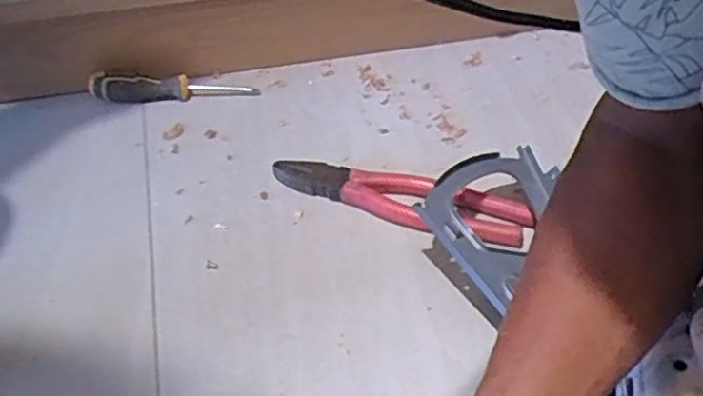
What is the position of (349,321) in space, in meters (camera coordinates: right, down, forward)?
(-0.002, 0.089, 0.487)

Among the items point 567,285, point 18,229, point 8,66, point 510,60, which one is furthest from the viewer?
point 510,60

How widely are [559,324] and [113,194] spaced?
0.414 m

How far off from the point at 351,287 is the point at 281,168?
143mm

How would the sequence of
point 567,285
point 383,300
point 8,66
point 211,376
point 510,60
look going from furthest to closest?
point 510,60 > point 8,66 > point 383,300 > point 211,376 > point 567,285

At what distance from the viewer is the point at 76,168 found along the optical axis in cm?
62.1

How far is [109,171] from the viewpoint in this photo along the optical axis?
0.618 m

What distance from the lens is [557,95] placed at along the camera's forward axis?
708 millimetres

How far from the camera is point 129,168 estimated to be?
0.623 meters

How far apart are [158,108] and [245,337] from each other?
314 mm

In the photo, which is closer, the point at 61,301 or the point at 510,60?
the point at 61,301

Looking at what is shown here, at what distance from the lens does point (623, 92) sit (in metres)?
0.307

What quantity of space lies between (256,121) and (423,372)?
0.329 metres

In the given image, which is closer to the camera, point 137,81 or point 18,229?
point 18,229

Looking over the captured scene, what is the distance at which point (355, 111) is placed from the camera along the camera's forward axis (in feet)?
2.279

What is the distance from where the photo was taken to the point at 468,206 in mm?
568

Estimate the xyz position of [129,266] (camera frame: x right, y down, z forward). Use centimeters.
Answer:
(-17.6, 5.4, 53.2)

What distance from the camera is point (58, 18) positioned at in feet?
2.101

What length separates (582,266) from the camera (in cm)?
34.6

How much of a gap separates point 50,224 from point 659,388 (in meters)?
0.474

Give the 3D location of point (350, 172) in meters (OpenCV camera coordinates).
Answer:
(-0.001, -0.022, 0.584)

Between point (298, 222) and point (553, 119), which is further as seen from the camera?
point (553, 119)

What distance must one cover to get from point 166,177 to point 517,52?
423mm
